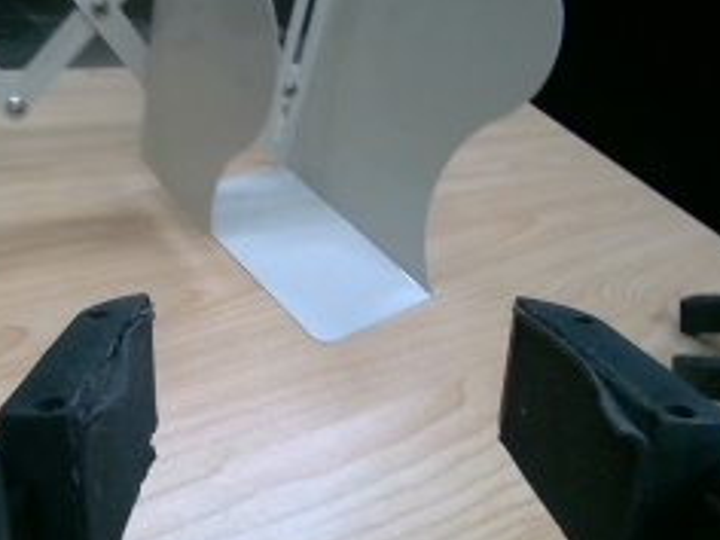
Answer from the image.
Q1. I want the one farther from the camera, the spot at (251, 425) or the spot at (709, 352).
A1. Between the spot at (251, 425) and the spot at (709, 352), the object deeper in the scene is the spot at (709, 352).

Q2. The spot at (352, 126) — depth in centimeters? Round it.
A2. The spot at (352, 126) has a depth from the camera of 38 cm.

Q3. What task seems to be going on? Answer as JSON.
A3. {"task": "approaching a metal rack on a wooden table, perhaps to handle it or put something in it"}

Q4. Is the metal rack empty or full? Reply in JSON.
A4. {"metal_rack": "empty"}

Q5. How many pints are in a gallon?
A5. Eight pints

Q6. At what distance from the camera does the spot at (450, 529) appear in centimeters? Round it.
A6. In camera coordinates, the spot at (450, 529) has a depth of 26 cm.

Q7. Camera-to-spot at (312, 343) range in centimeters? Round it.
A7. The distance from the camera to the spot at (312, 343) is 32 cm.

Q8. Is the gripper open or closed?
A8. The gripper is open.

